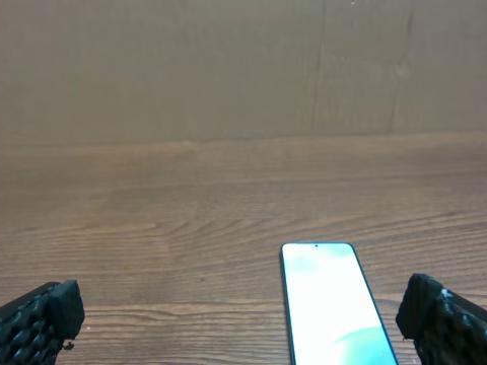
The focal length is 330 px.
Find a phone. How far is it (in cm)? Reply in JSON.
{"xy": [336, 329], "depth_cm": 26.9}
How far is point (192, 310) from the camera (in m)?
0.292
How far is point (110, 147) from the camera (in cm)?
60.9
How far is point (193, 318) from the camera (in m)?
0.285
